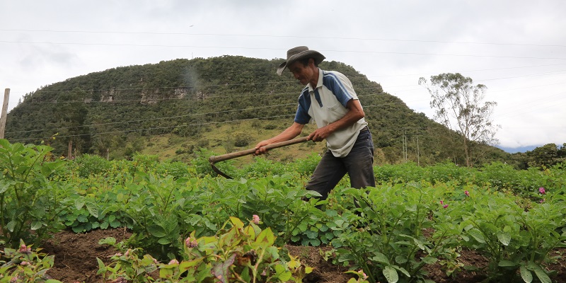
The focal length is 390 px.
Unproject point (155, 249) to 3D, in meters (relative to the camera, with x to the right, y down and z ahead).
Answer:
(-0.83, 0.70, 2.54)

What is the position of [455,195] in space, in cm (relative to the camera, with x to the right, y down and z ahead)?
(247, 77, 557)

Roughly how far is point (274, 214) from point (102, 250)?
5.59 feet

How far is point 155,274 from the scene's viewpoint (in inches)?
98.0

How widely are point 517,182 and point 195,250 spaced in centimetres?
992

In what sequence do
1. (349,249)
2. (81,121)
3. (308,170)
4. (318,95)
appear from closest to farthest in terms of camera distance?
(349,249), (318,95), (308,170), (81,121)

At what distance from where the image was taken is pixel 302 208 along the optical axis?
2.47 meters

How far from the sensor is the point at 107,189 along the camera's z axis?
4516 millimetres

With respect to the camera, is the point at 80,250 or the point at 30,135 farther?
the point at 30,135

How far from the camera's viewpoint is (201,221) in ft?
7.86

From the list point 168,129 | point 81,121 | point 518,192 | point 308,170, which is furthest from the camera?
point 168,129

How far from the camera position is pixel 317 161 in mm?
10594

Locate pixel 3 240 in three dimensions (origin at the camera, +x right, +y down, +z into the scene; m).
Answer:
(-1.86, 0.66, 2.61)

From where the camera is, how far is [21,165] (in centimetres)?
254

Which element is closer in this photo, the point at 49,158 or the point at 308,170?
the point at 49,158

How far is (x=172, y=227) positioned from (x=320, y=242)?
1.68 m

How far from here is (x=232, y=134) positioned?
203ft

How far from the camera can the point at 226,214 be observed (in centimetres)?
255

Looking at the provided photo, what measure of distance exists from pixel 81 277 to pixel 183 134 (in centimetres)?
6601

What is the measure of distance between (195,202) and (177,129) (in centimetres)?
6858

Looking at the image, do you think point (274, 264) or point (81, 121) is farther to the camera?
point (81, 121)

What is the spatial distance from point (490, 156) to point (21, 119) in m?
74.3

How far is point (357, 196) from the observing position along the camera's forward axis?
2.41 metres
